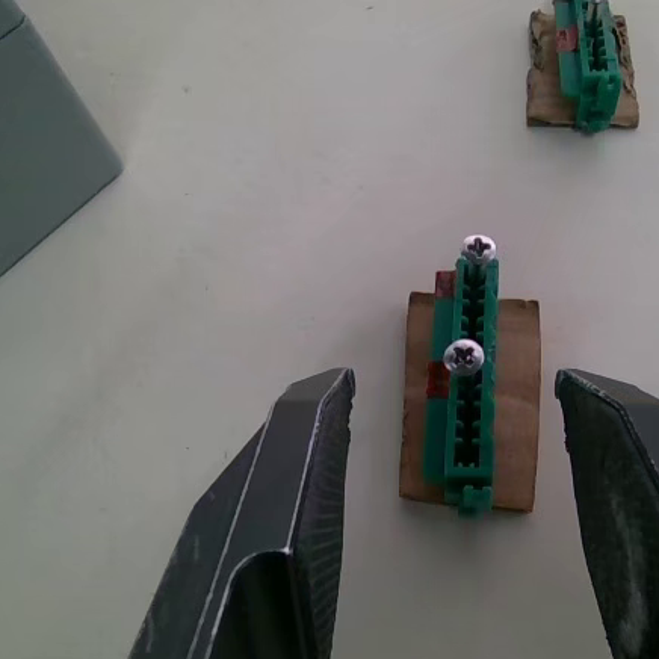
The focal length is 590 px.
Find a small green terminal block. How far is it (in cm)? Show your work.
Position in the image: (590, 79)
Edge pixels: (560, 67), (617, 62)
Size in pixels = √((617 - 560)² + (67 - 62)²) = 57 px
Physical size ≈ 1.5 cm
Distance from the camera = focal length × physical size / size in pixels = 590 × 1.5 / 57 = 15.5 cm
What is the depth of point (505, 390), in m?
0.12
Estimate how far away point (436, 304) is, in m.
0.12
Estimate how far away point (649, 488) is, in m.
0.07
